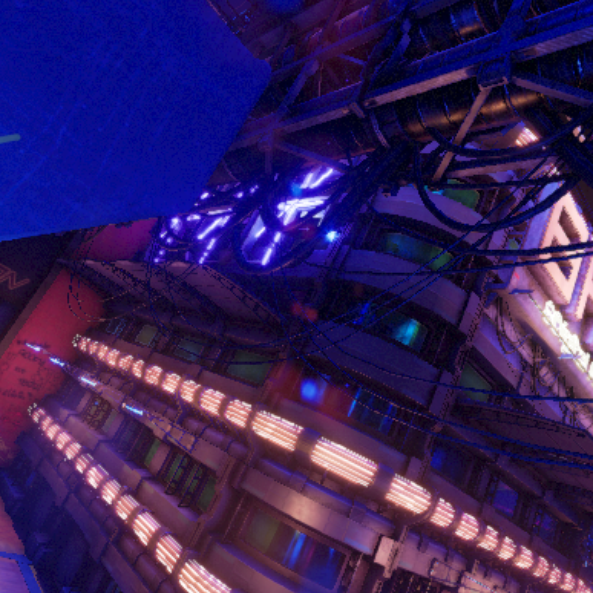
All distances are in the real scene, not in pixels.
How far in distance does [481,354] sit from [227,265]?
1241 cm

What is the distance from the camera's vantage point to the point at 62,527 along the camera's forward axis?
22427mm

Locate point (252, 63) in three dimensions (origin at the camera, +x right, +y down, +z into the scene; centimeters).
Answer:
(-68, -359, 738)

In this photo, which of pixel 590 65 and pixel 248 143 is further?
pixel 248 143

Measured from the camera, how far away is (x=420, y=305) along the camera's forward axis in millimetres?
16669

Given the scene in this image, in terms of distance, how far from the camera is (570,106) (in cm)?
659

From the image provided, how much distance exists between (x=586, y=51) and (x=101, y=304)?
3158cm

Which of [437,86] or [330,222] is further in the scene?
[330,222]

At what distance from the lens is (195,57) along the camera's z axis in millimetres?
6783

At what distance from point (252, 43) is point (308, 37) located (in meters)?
3.00

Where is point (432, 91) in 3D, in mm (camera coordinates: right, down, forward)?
(2162, -3265, 7600)

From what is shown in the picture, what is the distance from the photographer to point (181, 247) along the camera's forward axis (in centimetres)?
1311

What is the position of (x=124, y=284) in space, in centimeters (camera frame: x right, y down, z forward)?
(-932, -73, 2677)

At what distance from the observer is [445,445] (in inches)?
720

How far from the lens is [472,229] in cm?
620

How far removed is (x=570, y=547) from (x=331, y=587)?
16860 millimetres

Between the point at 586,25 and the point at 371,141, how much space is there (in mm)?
4062

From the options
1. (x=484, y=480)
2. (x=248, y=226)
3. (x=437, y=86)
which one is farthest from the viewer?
(x=248, y=226)

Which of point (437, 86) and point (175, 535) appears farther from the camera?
point (175, 535)

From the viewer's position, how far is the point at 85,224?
6.02 meters

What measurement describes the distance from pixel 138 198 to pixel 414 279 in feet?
39.9

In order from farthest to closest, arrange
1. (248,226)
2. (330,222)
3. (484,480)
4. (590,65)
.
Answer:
(248,226)
(484,480)
(330,222)
(590,65)

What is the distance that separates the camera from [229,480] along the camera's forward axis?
52.3 ft
